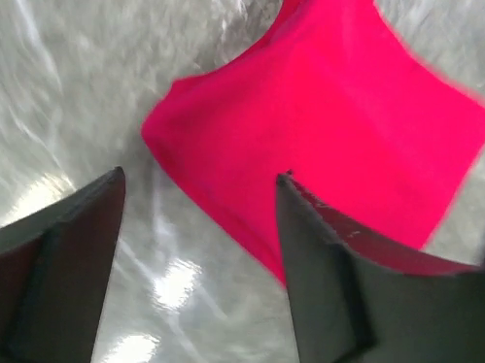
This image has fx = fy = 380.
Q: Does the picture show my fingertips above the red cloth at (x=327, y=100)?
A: no
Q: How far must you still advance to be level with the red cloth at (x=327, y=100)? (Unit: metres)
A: 0.105
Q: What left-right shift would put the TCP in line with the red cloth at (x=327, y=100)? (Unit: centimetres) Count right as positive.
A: +8.2
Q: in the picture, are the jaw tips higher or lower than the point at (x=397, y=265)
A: higher
